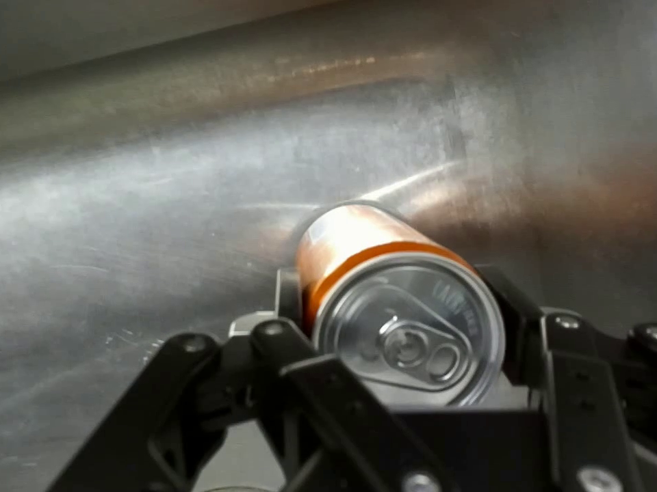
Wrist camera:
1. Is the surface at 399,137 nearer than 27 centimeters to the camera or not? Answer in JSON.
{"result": true}
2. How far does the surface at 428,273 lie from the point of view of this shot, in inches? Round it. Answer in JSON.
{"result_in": 5}
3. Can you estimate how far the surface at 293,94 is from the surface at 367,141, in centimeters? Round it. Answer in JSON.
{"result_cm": 4}
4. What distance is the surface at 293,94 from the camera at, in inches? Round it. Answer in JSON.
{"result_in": 8}
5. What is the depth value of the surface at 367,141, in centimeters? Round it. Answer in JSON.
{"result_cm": 22}
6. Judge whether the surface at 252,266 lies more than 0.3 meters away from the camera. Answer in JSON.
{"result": false}
